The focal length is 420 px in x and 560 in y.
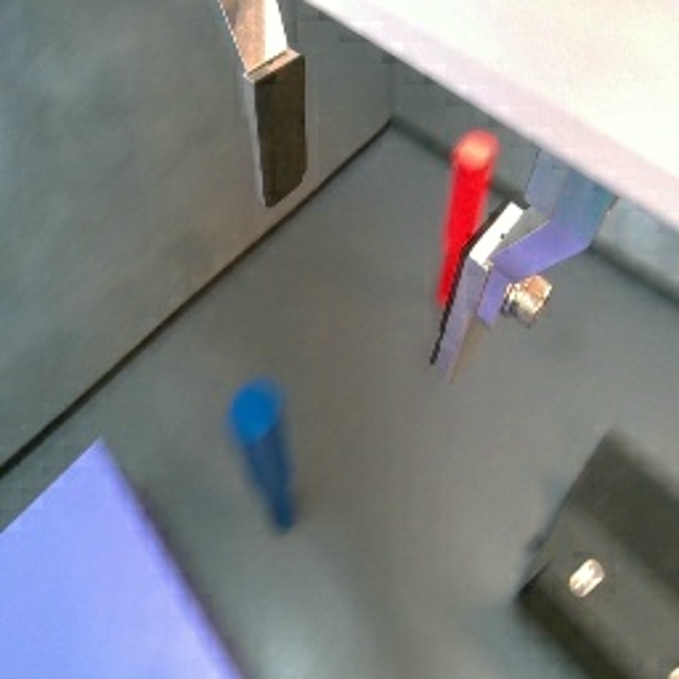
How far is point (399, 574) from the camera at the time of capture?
0.238 meters

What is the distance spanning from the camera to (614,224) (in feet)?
1.110

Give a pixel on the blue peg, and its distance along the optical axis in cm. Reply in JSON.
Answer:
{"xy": [261, 452], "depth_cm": 17.7}

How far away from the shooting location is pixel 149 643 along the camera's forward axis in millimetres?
177

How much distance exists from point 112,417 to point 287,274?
156mm

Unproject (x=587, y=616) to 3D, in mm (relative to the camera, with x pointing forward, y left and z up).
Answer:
(181, -113, -91)

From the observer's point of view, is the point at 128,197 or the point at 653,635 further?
the point at 128,197

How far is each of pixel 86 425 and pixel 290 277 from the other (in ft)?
0.568

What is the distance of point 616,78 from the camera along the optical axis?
0.199 ft

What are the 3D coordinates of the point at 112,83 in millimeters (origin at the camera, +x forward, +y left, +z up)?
(300, 159, 142)

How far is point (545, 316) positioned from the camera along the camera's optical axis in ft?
1.052

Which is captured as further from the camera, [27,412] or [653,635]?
[27,412]

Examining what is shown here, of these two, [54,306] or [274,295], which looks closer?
[54,306]

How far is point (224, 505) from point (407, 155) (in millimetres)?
310

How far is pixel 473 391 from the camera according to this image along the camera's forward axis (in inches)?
11.51

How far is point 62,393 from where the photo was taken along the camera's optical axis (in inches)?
11.29

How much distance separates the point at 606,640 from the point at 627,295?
0.746ft

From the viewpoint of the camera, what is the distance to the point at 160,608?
7.23 inches
